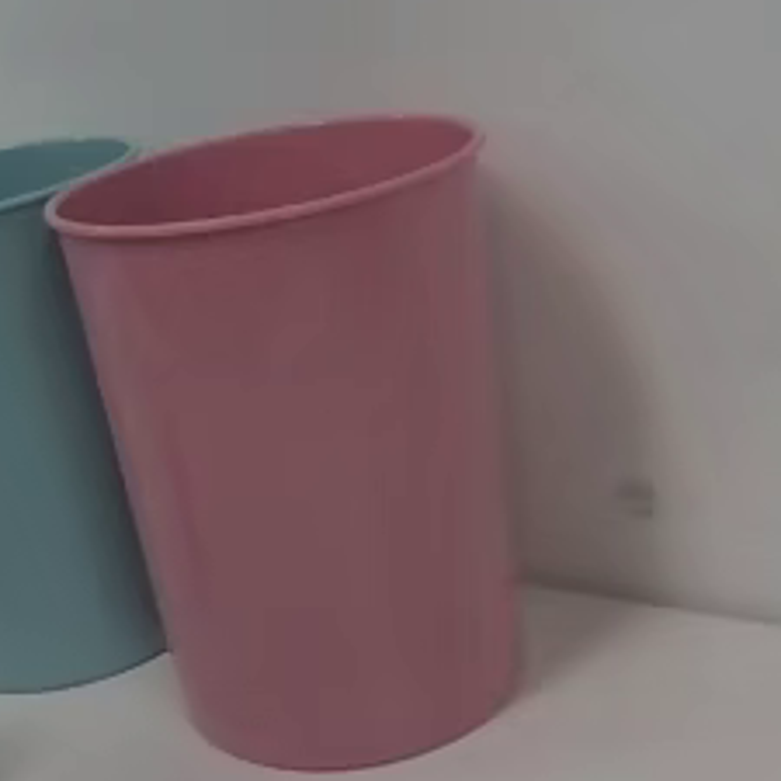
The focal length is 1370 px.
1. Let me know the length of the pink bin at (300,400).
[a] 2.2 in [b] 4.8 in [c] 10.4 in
[c] 10.4 in
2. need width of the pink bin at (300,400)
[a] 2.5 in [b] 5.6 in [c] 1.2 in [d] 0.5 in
[b] 5.6 in
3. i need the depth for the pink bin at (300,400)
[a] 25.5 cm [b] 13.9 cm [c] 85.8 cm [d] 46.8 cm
[d] 46.8 cm
